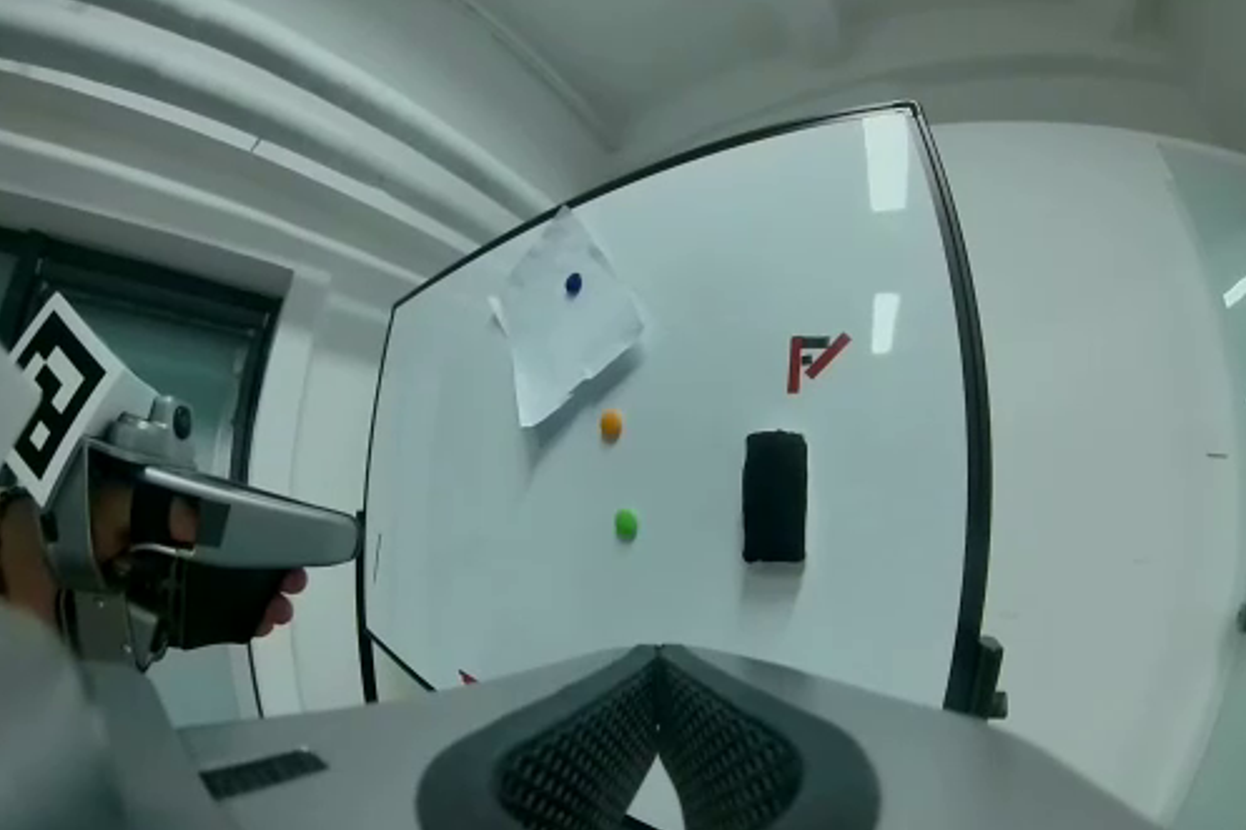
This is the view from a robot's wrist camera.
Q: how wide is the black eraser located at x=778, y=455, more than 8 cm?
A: nope
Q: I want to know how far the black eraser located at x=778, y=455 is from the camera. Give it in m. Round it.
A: 0.32 m
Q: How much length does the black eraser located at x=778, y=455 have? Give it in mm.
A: 110 mm
